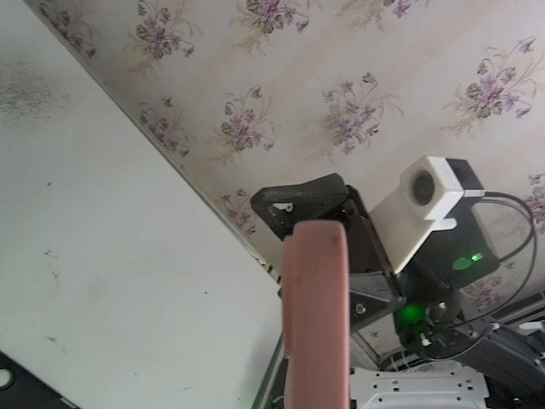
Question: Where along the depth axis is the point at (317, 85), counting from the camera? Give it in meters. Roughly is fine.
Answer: 0.70

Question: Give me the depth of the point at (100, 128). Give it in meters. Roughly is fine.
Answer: 0.68

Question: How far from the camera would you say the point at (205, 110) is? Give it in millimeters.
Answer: 787

